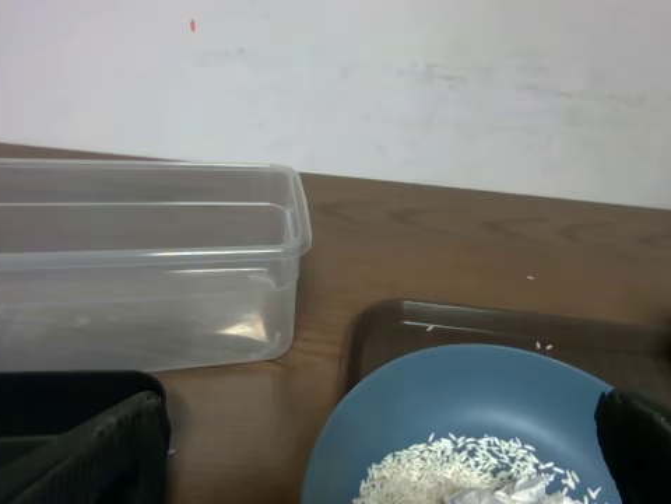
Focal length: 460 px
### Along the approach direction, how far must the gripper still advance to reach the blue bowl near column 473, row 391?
6.3in

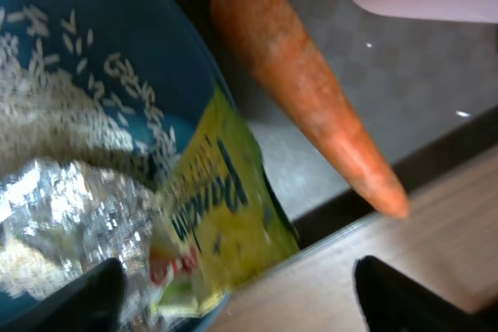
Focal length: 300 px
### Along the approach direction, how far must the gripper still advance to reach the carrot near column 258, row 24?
2.0in

